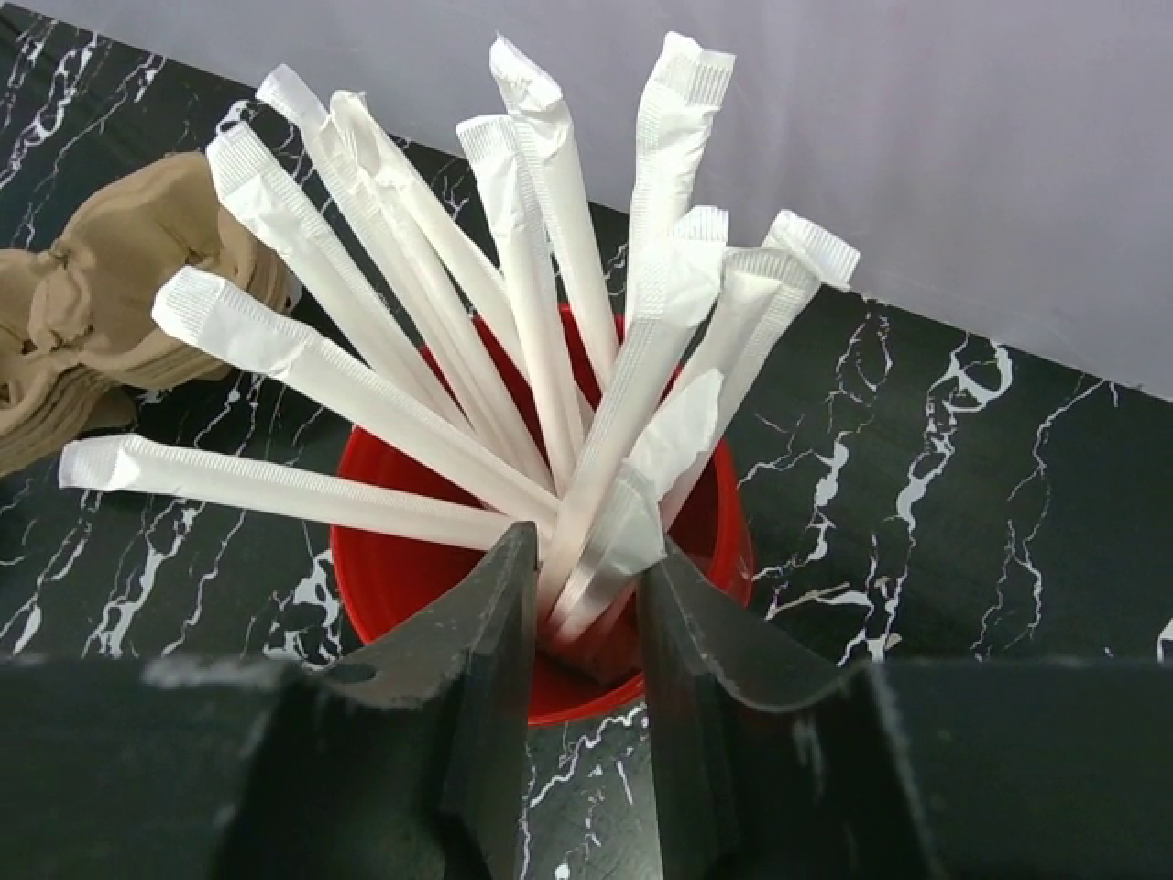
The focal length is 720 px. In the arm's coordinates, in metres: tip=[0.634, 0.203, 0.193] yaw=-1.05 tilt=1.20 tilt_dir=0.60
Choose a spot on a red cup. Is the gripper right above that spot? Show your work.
Red cup: at (389, 576)
Where the gripper would land: (675, 617)
Offset right in the picture: about -0.068 m
Offset up in the picture: about 0.002 m
Picture right, in the arm's axes = (cos(yaw), sin(yaw)) = (cos(-1.05), sin(-1.05)) = (0.498, -0.867)
Picture up, in the arm's axes = (-sin(yaw), cos(yaw)) = (0.867, 0.498)
Move = offset right * picture right + offset up * picture up = -0.068 * (0.498, -0.867) + 0.002 * (0.867, 0.498) = (-0.032, 0.060) m
Target = tip + move = (0.634, 0.203) + (-0.032, 0.060) = (0.602, 0.263) m
Length of the move = sqrt((-0.032)^2 + 0.060^2) = 0.068 m
Lined up (within 0.02 m)? 0.068 >= 0.02, so no
